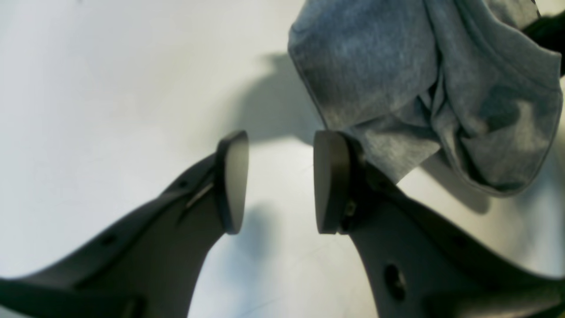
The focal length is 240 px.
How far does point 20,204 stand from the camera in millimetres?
136

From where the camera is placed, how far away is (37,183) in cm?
13.9

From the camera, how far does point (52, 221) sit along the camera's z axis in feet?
0.444

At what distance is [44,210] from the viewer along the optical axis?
0.136 metres

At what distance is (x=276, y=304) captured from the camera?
5.58 inches

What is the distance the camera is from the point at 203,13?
18.3cm

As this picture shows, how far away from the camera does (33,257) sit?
0.130 m

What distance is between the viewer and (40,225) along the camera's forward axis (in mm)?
134

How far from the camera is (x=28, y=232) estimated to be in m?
0.133
